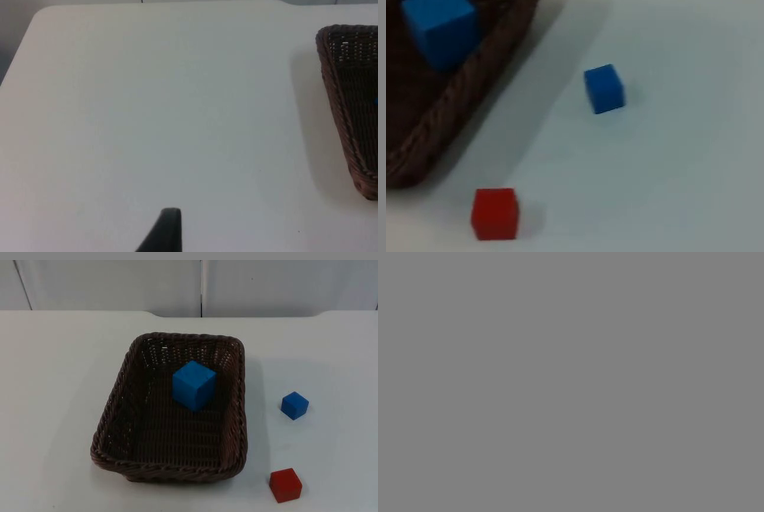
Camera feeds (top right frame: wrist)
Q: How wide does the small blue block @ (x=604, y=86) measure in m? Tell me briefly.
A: Something like 0.032 m.
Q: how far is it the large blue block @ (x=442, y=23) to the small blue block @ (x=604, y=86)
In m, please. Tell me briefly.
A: approx 0.153 m
